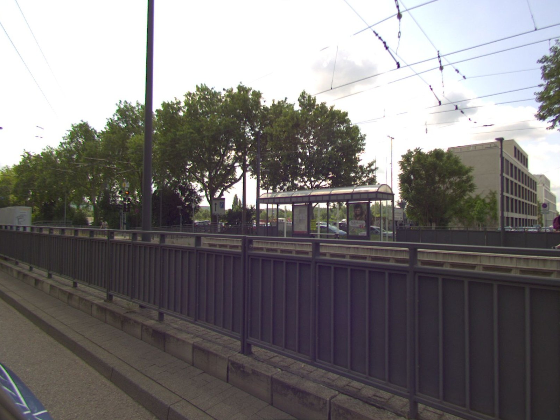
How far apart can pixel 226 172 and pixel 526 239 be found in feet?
113

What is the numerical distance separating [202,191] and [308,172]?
1845 cm

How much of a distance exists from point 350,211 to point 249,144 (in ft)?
67.3

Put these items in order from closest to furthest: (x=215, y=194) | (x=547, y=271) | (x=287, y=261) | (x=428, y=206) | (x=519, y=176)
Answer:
1. (x=547, y=271)
2. (x=287, y=261)
3. (x=428, y=206)
4. (x=215, y=194)
5. (x=519, y=176)

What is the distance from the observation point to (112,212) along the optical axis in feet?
198

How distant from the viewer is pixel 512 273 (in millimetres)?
10500

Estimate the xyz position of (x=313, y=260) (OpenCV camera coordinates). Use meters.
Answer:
(1.54, 2.24, 15.78)

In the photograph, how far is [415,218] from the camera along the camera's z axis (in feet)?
129

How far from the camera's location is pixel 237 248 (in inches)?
759

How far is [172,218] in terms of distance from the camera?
49524 mm

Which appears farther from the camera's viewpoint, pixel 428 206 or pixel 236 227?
pixel 236 227

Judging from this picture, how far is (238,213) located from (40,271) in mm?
33288

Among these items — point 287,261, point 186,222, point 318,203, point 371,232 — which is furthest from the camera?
point 186,222

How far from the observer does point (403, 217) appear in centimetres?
2747

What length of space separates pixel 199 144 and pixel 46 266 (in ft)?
98.0

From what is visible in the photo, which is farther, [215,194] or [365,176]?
[215,194]

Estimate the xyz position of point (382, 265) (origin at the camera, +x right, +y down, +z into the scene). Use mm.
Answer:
(3991, 2117, 13523)

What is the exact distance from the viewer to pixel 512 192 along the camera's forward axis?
68085mm

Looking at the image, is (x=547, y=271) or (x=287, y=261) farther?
(x=287, y=261)

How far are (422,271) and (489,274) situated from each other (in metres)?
2.10

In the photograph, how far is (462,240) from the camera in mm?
15478

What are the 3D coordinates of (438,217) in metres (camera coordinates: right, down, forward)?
(16.81, 0.81, 36.50)

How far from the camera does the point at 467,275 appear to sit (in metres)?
11.4
